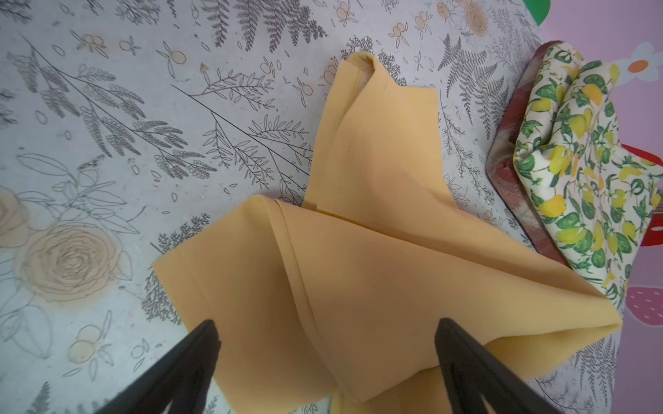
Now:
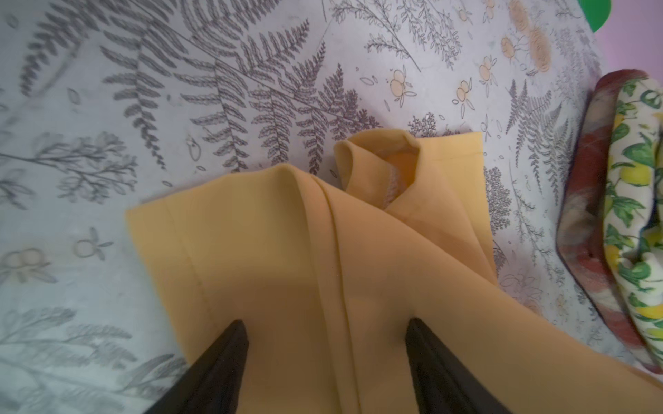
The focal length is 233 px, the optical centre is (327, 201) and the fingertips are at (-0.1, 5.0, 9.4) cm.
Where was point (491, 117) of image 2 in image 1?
[424, 54]
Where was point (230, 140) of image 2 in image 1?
[218, 13]
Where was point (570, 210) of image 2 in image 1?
[497, 141]
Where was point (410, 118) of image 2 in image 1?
[351, 35]
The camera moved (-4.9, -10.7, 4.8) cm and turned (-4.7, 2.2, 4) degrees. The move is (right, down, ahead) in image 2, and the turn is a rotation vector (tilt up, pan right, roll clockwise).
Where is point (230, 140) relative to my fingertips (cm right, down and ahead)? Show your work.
Same point in image 1: (218, 13)
Lens distortion: small, but non-square pixels can throw off triangulation
Estimated depth ≈ 10.3 cm
Right of the camera ≈ -4.3 cm
Down from the camera ≈ -2.5 cm
From the fingertips = (right, down, depth) − fingertips = (-4.3, -2.5, 10.3) − (-0.1, 5.0, 9.4) = (-4.2, -7.5, 0.9) cm
Between the fingers? no
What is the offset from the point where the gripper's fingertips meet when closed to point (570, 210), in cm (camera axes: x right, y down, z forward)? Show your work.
Same point in image 1: (497, 141)
Lens distortion: small
Without the rotation = (497, 141) rotated by (4.7, -2.2, -4) degrees = (483, 111)
Parallax in y = 111 − 210 = -99 px
Pixels from centre = 111 − 201 = -90 px
Depth = (focal length × move down − pixels from centre × move ahead) / parallax = (233 × (-10.7) − (-90) × 4.8) / (-99) = (-2493.1 − (-432)) / (-99) = -2061.1 / (-99) = 20.8 cm
Right of the camera = (x − centre x) × depth / focal length = (570 − 327) × 20.8 / 233 = 21.7 cm
Down from the camera = (y − centre y) × depth / focal length = (210 − 201) × 20.8 / 233 = 0.8 cm
From the fingertips = (right, down, depth) − fingertips = (21.7, 0.8, 20.8) − (-0.1, 5.0, 9.4) = (21.8, -4.2, 11.4) cm
Between the fingers? no
